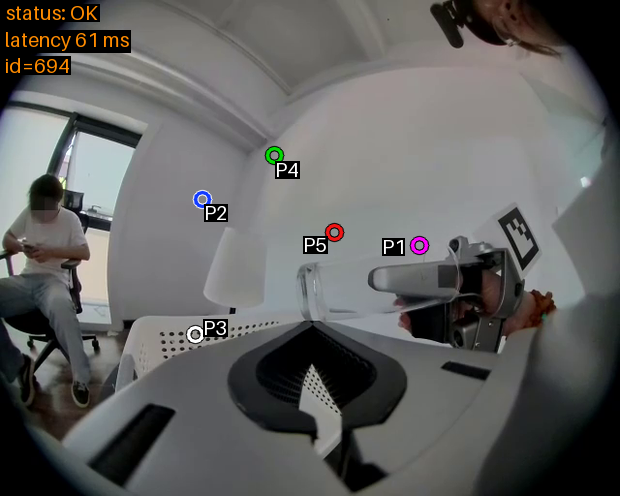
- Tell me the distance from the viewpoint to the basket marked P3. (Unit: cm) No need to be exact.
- 19 centimeters
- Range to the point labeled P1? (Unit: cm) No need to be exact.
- 47 centimeters
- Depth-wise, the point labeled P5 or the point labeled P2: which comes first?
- the point labeled P5
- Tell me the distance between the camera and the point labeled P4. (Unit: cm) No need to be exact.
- 109 centimeters
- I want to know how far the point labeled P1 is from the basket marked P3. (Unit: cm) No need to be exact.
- 69 centimeters
